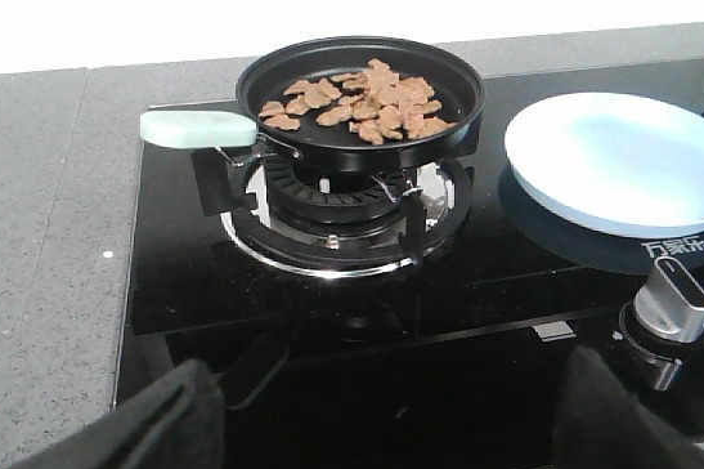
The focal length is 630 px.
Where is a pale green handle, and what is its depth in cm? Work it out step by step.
Pixel: (164, 128)
Endpoints: (140, 130), (256, 130)
Apparent size = 256 - 140 = 116 px
True size ≈ 6.1 cm
Depth = focal length × true size / apparent size = 630 × 6.1 / 116 = 33.1 cm
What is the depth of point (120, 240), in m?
0.440
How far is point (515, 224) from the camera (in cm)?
45.6
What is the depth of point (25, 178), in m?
0.493
